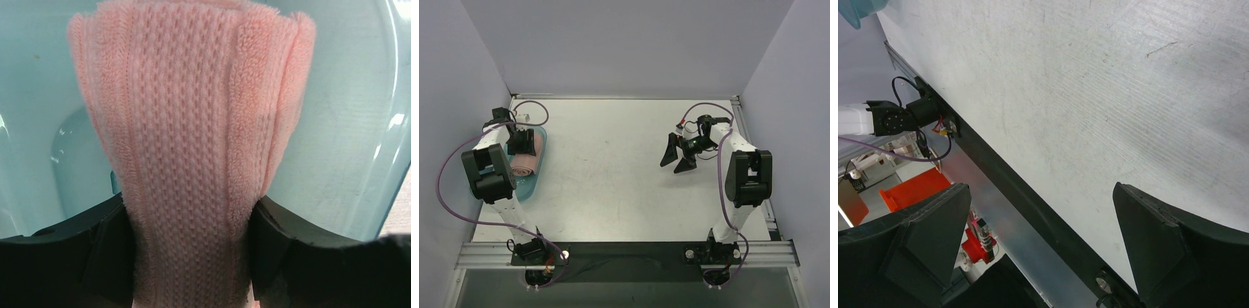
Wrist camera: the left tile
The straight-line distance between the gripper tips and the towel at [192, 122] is 0.076 metres.
